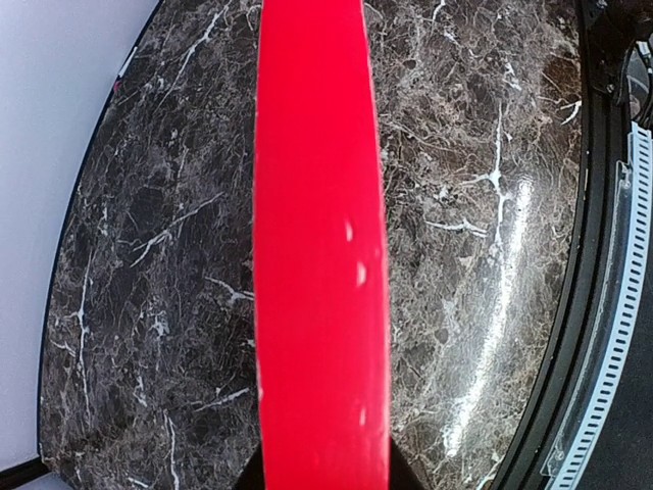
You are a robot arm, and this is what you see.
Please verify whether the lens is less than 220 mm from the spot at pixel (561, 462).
Nope.
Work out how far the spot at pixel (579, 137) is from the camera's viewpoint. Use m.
0.343 m.
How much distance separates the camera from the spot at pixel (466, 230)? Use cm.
36.1 cm.
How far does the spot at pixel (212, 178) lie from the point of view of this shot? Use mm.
426 mm.
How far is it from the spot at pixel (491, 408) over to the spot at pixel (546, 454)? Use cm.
10.7 cm.
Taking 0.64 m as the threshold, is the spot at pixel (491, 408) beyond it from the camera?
Nope.
